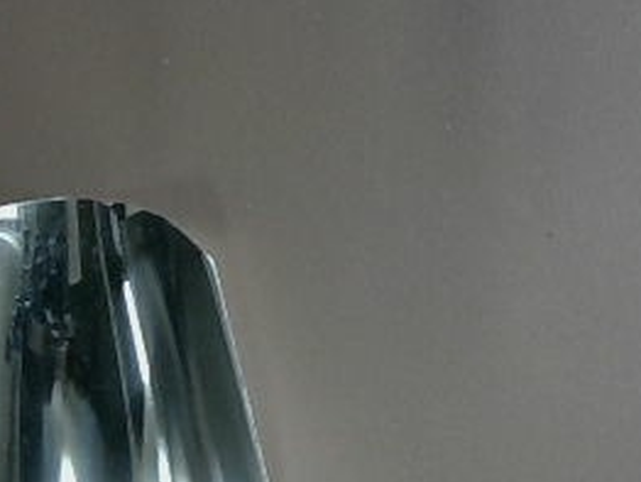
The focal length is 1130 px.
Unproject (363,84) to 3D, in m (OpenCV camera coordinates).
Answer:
(0.011, -0.039, 0.281)

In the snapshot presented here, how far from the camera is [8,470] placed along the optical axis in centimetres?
25.7

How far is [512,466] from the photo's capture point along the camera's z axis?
293 millimetres

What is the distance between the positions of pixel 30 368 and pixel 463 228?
11.0cm

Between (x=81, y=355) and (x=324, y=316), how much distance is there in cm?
6.1

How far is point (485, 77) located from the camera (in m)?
0.28

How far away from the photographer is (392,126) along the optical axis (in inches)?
11.13

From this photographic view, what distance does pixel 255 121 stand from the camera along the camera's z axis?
0.918ft

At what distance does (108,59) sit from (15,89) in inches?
0.91

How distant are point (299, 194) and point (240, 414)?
0.189 feet

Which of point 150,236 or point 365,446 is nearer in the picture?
point 150,236

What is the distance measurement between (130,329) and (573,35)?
132 mm

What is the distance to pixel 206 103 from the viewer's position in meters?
0.28

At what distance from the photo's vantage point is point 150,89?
0.908ft

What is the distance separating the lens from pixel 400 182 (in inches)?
11.18

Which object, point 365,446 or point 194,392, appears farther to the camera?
point 365,446

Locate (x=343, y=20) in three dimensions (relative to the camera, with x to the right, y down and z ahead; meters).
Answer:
(0.006, -0.054, 0.279)

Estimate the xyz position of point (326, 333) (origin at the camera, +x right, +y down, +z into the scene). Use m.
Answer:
(0.002, 0.024, 0.287)

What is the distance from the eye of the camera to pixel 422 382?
289 millimetres

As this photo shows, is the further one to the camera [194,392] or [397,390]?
[397,390]
